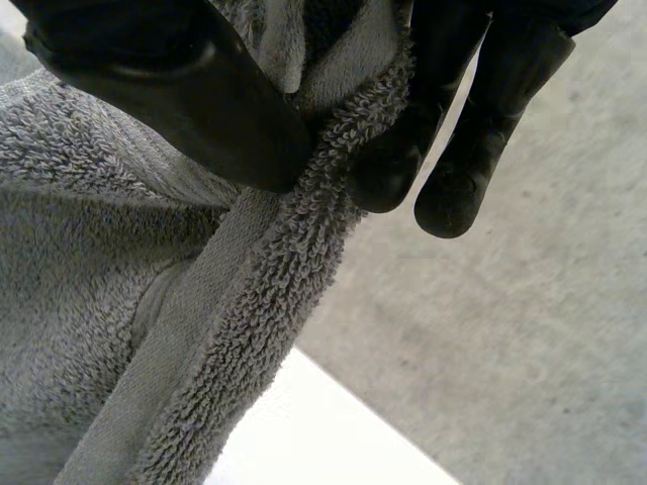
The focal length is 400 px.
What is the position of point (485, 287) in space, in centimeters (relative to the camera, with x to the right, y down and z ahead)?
(26.2, 7.6, 62.8)

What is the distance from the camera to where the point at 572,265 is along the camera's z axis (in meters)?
0.586

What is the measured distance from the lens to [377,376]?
0.697 m

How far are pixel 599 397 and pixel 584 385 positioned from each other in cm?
2.5

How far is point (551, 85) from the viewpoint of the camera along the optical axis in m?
0.576

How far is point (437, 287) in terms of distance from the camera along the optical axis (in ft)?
2.141

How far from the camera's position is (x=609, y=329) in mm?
576

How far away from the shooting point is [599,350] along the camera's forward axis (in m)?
0.582

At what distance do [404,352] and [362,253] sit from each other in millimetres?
183

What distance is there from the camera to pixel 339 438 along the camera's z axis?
0.589 meters

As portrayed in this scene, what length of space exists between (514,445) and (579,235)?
13.62 inches

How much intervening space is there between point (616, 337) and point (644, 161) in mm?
254

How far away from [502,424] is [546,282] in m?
0.241

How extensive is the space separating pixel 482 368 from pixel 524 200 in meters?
0.274

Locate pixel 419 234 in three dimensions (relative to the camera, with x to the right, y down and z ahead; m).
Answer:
(0.163, -0.007, 0.656)

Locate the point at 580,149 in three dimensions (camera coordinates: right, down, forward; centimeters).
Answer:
(37.7, -13.0, 57.0)

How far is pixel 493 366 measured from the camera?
2.076ft

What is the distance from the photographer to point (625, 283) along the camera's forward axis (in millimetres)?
566
